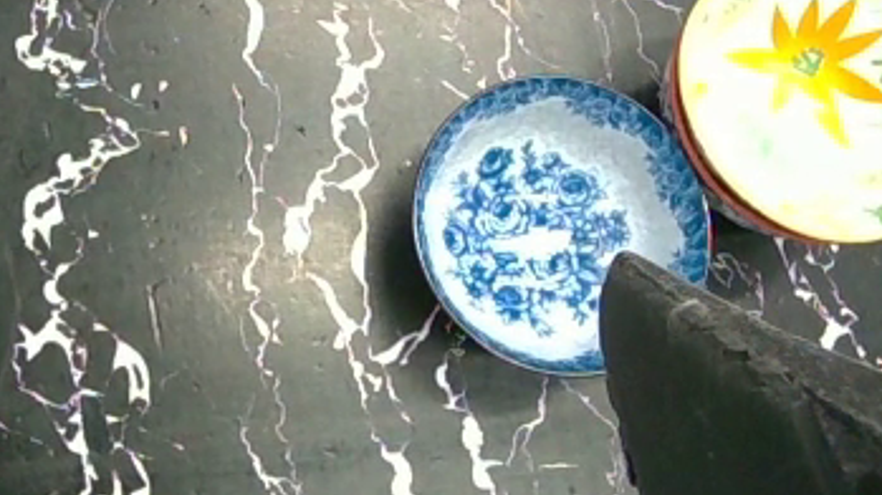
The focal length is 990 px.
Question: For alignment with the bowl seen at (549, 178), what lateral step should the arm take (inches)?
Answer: 4 inches right to line up with the bowl seen at (549, 178).

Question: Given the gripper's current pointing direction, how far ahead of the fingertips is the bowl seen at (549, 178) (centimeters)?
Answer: Still 18 centimeters.

